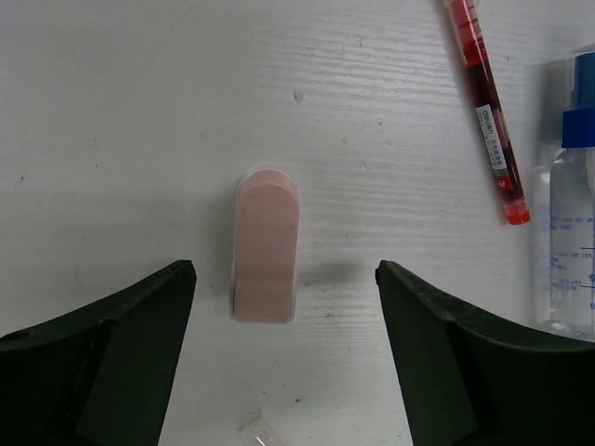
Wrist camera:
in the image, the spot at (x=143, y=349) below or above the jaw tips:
below
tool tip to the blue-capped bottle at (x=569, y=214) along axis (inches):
1
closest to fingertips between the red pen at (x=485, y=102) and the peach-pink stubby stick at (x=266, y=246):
peach-pink stubby stick
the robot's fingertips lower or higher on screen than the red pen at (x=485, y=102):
lower
